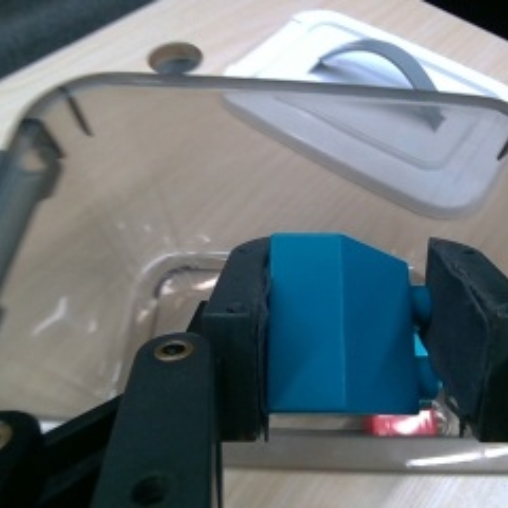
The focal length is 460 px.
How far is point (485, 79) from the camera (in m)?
0.413
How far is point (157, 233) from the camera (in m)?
0.295
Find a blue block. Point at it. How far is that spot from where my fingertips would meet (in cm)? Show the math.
Where the fingertips would meet: at (351, 284), depth ≈ 11.4 cm
Blue block: at (339, 343), depth ≈ 8.8 cm
Forward = object depth − fingertip depth = 8.8 − 11.4 = -2.6 cm
Right of the fingertips ≈ -0.4 cm
Down from the fingertips ≈ 1.0 cm
Distance = √(forward² + right² + down²) = √((-2.6)² + (-0.4)² + 1.0²) = 2.8 cm
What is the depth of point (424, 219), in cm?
33.9
